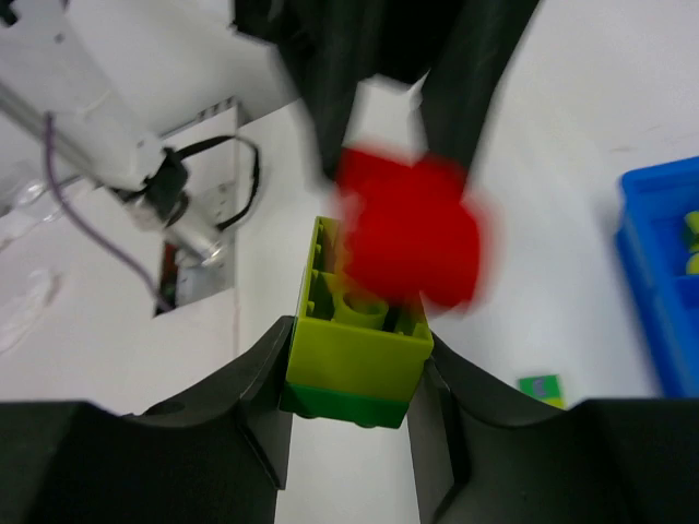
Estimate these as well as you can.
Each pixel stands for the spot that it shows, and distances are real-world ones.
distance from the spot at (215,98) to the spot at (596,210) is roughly 0.695 m
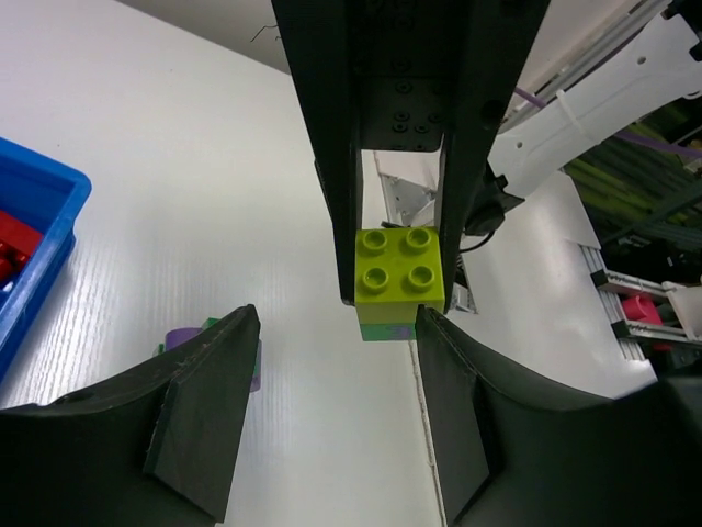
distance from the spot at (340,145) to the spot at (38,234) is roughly 0.276 m
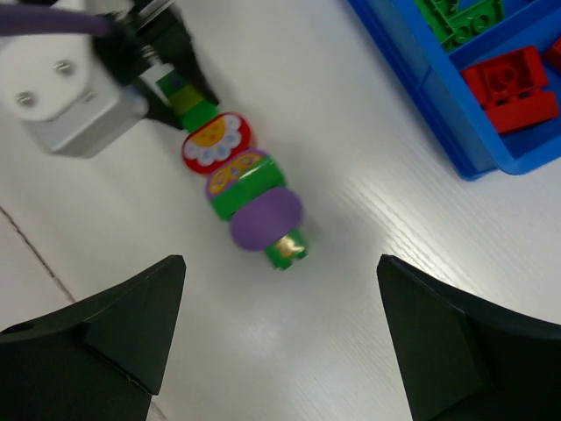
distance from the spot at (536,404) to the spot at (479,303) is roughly 0.035 m
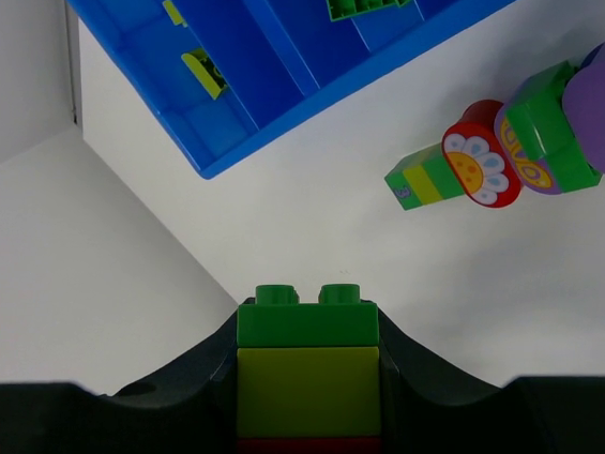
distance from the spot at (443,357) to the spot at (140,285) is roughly 0.611 m
